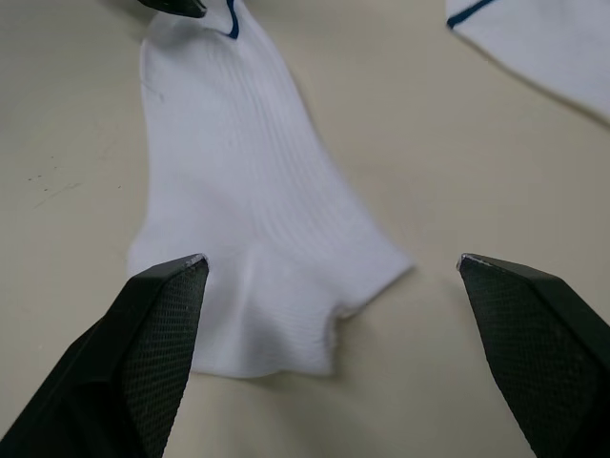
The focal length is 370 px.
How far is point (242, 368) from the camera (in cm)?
11.6
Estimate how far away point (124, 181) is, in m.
0.160
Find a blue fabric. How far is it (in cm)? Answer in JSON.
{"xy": [456, 19], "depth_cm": 19.9}
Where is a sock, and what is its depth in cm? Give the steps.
Position in the image: (249, 193)
Endpoints: (128, 266), (321, 144)
Size in pixels = sqrt((321 - 128)**2 + (266 - 144)**2) = 228 px
Real size ~ 9.1 cm
Depth = focal length * real size / size in pixels = 370 * 9.1 / 228 = 14.8 cm
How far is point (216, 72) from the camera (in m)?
0.188
